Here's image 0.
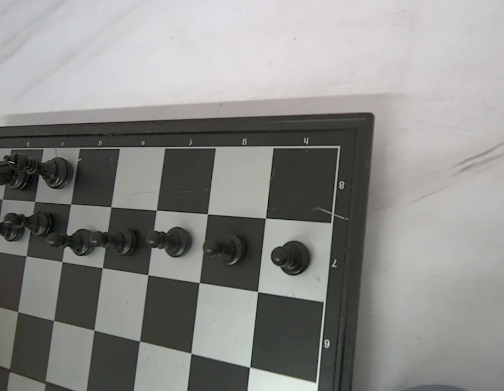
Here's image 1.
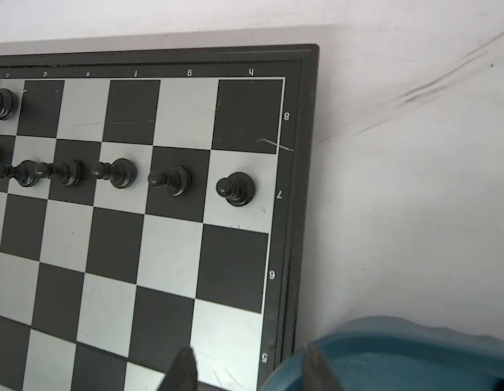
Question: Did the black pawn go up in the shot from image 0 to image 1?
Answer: yes

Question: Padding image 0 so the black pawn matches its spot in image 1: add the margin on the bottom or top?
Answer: bottom

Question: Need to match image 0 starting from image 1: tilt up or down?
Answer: up

